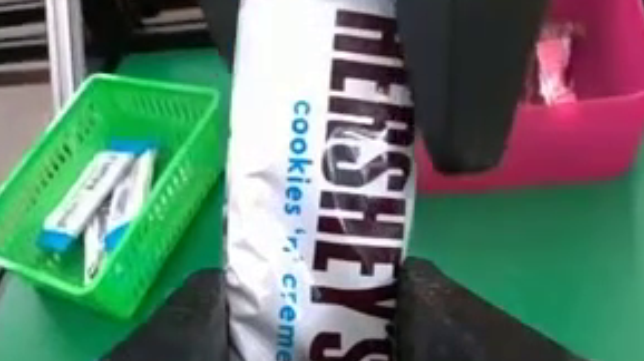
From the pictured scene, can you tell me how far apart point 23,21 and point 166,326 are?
63.2 cm

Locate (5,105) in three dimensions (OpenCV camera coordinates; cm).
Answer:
(-93.4, -22.1, 203.3)

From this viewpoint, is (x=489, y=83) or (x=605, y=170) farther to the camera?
(x=605, y=170)

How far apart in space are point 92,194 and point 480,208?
23.7 cm

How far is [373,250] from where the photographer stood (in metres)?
0.103

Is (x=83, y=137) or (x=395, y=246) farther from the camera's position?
(x=83, y=137)

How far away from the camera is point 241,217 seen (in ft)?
0.330

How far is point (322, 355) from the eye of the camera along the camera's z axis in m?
0.101

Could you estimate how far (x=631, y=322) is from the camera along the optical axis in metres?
0.350

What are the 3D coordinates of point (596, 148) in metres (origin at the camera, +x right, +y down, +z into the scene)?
(0.136, -0.016, 0.382)

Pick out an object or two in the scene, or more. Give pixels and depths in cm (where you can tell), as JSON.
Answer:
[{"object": "pink tray", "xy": [591, 90]}, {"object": "bright green tray", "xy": [108, 190], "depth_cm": 45.1}]

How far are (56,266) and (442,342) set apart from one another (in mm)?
392

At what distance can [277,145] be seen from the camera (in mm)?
101

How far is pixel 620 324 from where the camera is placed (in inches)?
13.81

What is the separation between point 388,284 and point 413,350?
0.038ft

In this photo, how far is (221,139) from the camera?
17.94 inches

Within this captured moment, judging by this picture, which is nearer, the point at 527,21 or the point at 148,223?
the point at 527,21

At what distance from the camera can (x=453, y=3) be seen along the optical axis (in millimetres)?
94
